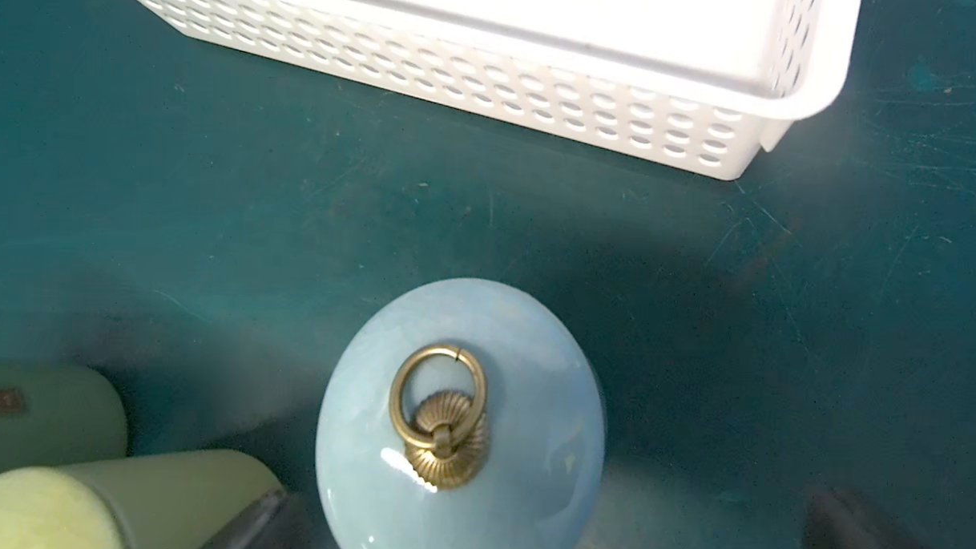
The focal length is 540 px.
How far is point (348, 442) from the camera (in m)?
0.15
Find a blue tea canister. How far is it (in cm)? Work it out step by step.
Position in the image: (463, 411)
Opposite edges: (318, 426), (601, 471)
Span in the image = sqrt((601 - 318)^2 + (471 - 426)^2) = 287 px
Actual span ≈ 8.1 cm
Depth = focal length * actual span / span in the image = 540 * 8.1 / 287 = 15.2 cm
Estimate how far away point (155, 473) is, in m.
0.18
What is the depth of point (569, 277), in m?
0.25
